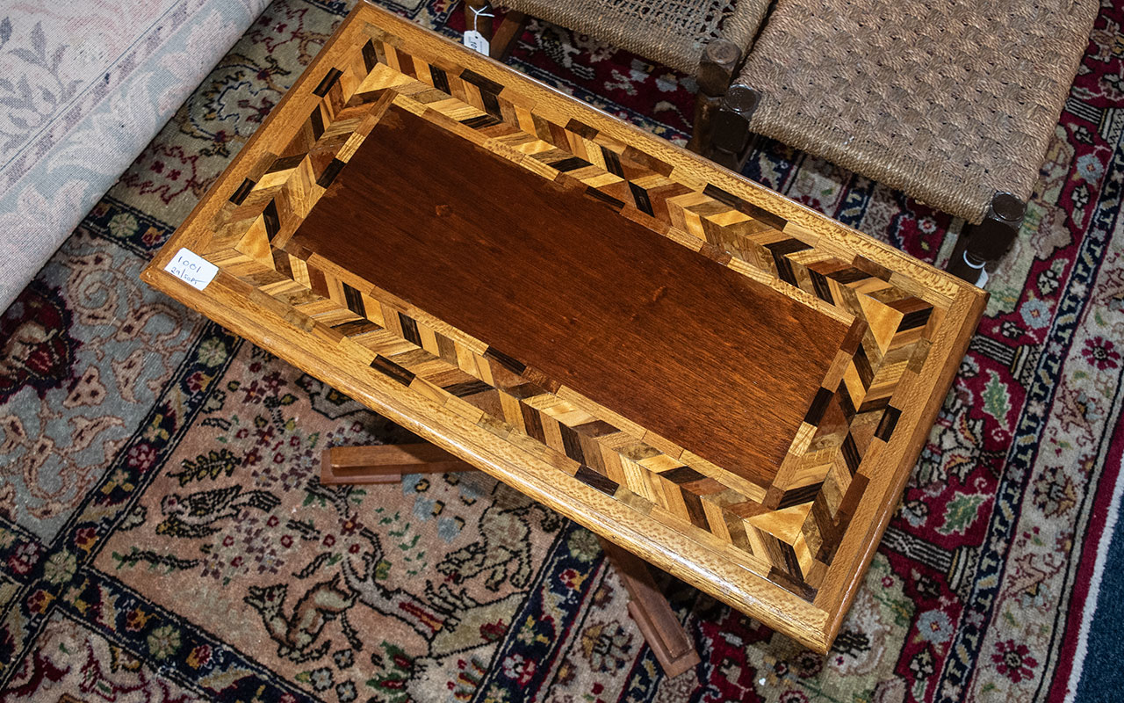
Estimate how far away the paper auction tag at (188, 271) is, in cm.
127.1
